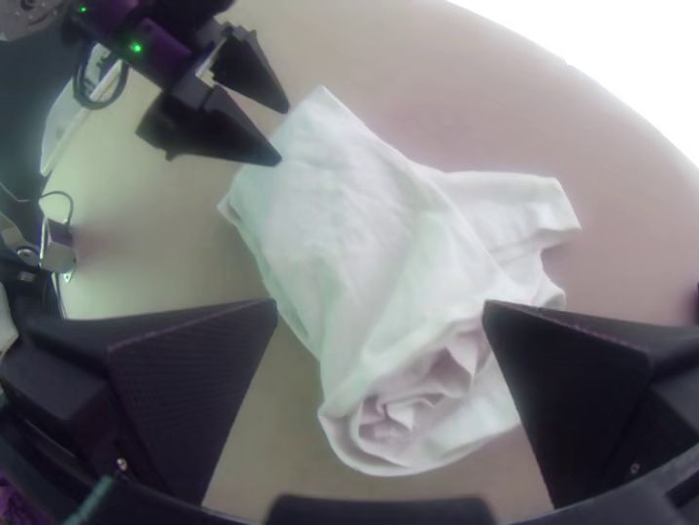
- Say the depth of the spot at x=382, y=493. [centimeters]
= 26
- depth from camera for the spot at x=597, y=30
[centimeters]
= 26
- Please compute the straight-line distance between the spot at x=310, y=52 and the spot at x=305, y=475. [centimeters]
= 48
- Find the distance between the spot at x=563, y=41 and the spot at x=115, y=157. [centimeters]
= 68
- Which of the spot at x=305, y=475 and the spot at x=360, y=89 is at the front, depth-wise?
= spot at x=305, y=475
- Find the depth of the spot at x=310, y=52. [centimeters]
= 36
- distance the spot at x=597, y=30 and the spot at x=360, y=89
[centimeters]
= 34
